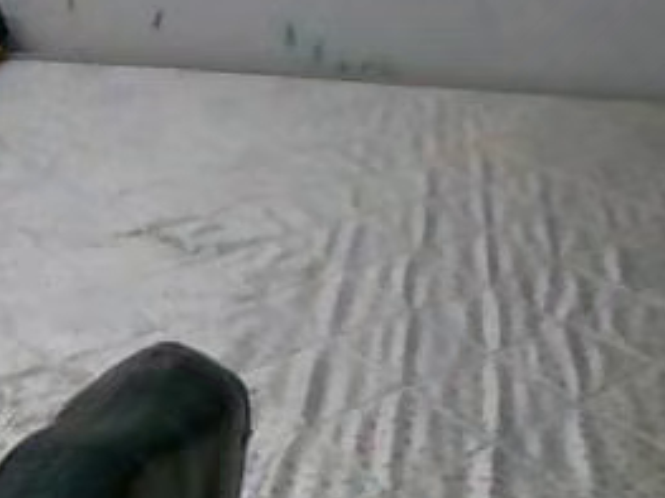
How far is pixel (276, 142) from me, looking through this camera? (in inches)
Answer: About 50.7 in from the camera.
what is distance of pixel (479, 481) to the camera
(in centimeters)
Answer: It's roughly 70.9 cm from the lens.
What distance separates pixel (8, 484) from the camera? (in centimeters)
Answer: Maybe 7.3 cm.
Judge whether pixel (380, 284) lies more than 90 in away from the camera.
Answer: No.
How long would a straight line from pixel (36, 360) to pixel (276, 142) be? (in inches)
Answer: The distance is about 19.9 in.
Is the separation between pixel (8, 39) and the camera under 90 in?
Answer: Yes.
